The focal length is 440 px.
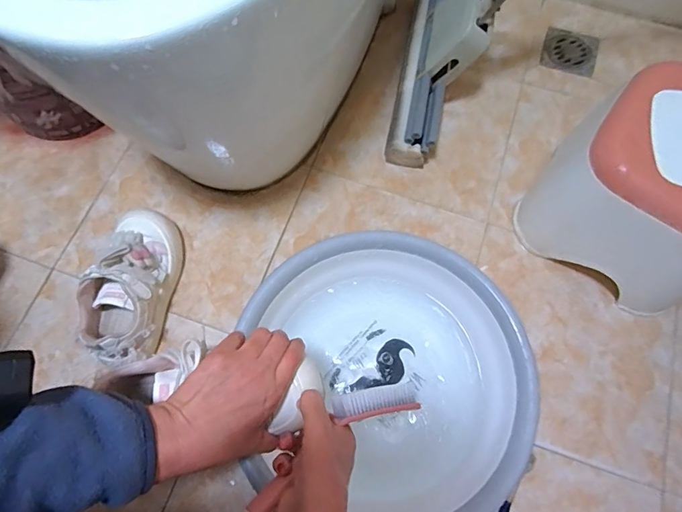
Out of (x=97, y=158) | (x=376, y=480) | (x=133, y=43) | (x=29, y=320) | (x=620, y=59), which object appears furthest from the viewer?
(x=620, y=59)

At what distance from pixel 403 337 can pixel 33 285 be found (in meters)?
0.541

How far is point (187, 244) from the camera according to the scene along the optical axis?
2.197ft

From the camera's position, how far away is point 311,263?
0.543 metres

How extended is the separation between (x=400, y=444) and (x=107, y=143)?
0.649 meters

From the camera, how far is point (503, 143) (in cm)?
74.7

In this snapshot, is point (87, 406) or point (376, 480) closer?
point (87, 406)

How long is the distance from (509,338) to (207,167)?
482 mm

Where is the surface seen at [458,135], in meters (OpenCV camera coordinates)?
(0.204, -0.210, 0.758)

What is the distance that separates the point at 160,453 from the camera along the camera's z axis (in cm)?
33.1

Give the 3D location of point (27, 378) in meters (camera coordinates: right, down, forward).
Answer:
(-0.208, 0.081, 0.290)

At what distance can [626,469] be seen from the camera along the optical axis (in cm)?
56.9

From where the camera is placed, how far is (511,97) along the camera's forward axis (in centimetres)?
78.2

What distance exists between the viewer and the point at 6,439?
0.281 meters

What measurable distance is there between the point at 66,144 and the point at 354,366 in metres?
0.592

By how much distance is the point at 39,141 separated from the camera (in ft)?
2.353

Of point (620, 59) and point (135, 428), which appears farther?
point (620, 59)

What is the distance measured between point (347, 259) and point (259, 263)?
6.50 inches

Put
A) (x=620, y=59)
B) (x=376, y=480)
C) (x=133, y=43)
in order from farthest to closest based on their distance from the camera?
1. (x=620, y=59)
2. (x=376, y=480)
3. (x=133, y=43)

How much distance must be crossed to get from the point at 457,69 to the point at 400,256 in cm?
33.5

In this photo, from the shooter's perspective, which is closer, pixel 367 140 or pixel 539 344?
pixel 539 344

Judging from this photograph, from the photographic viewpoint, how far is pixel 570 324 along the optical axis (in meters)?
0.641

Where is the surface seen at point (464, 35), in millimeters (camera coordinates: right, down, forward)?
(180, -322, 637)
